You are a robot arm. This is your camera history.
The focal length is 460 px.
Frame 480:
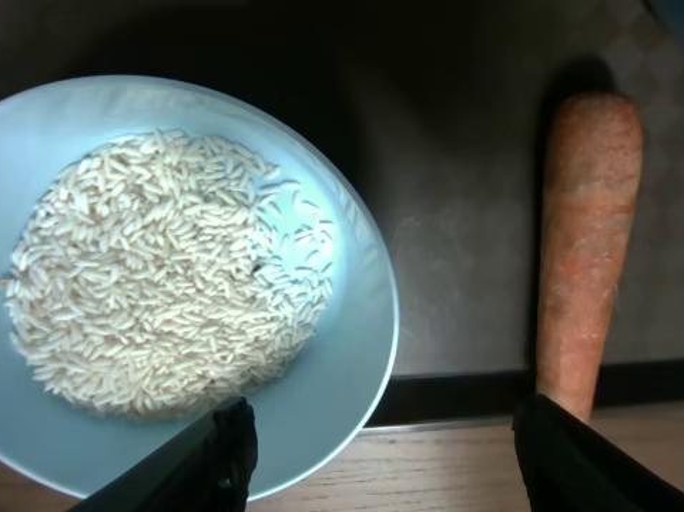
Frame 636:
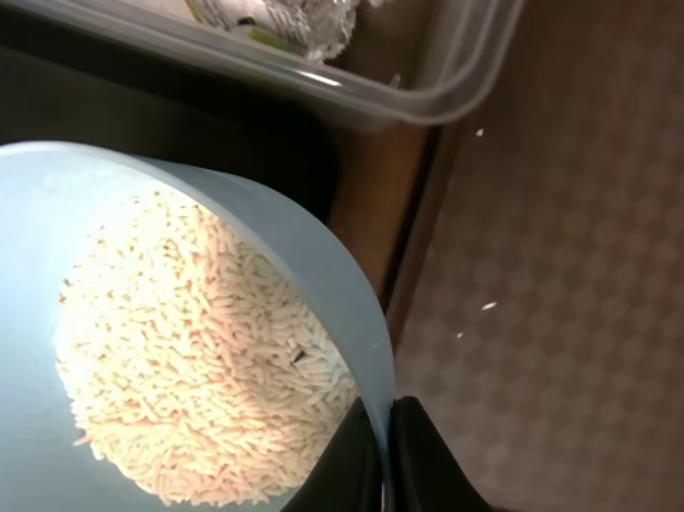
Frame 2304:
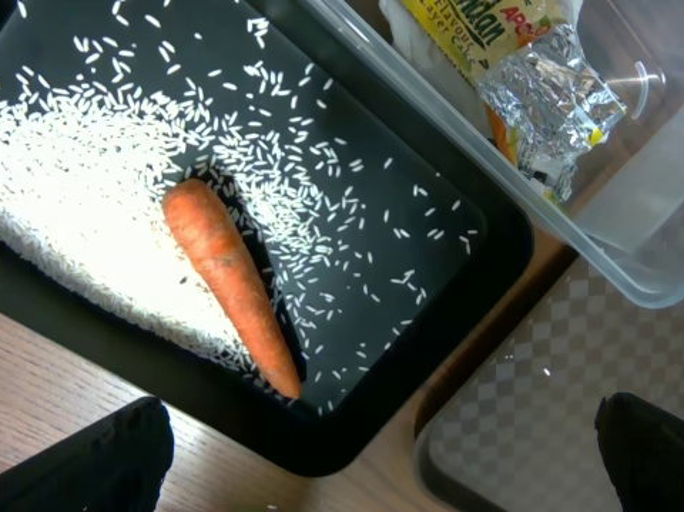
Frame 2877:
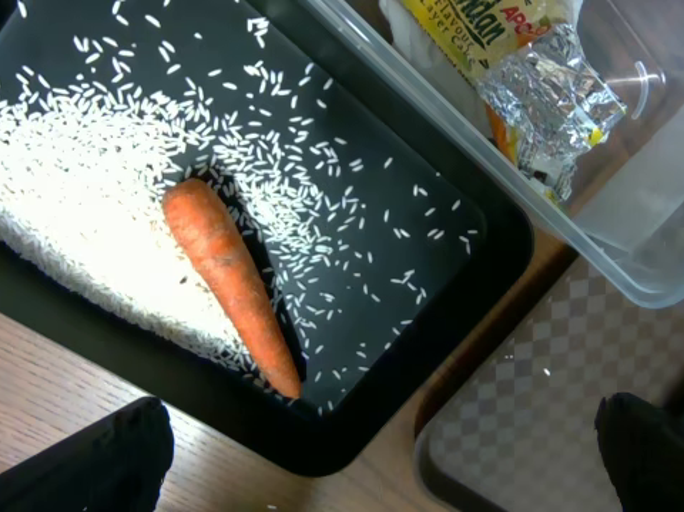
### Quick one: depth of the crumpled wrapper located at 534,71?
20.9 centimeters

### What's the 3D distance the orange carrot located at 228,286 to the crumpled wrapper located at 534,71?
18.1 centimeters

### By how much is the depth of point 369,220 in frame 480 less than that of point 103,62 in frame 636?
9.8 centimeters

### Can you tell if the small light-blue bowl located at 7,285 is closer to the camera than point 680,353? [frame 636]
yes

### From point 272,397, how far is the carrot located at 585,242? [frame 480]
11.5 centimeters

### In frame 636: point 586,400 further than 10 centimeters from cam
yes

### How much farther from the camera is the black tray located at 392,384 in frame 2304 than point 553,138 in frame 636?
5.0 centimeters

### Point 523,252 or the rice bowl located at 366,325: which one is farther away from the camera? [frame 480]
point 523,252

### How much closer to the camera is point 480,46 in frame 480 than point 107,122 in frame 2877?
9.3 centimeters

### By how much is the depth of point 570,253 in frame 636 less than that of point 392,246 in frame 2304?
3.8 centimeters

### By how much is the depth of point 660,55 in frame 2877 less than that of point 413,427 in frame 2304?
6.6 centimeters

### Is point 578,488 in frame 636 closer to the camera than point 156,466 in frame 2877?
no

